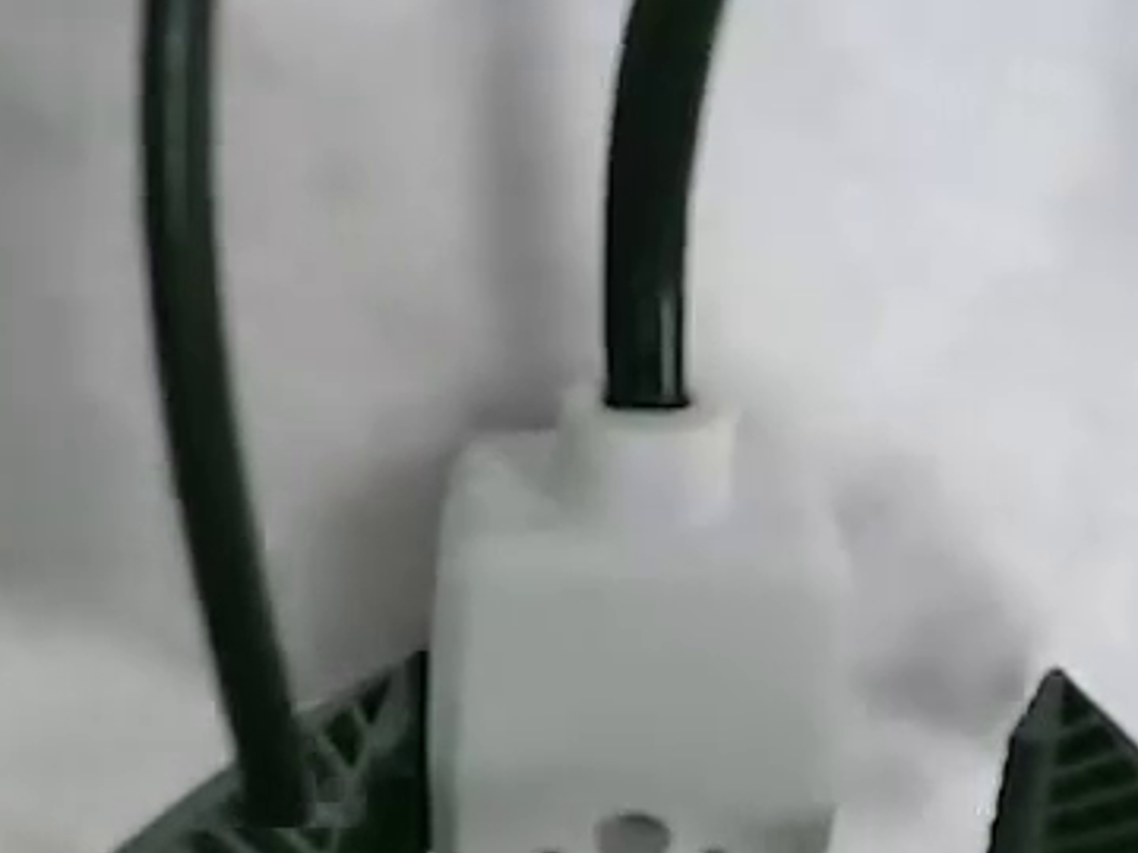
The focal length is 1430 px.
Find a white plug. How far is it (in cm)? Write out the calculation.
Location: (640, 589)
Opposite edges: (430, 717), (825, 733)
Size in the image = sqrt((825 - 430)^2 + (733 - 717)^2) = 395 px
Actual size ≈ 2.9 cm
Depth = focal length * actual size / size in the image = 1430 * 2.9 / 395 = 10.5 cm
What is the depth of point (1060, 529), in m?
0.118
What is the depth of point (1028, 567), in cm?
12.0
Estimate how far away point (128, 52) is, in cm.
9.9
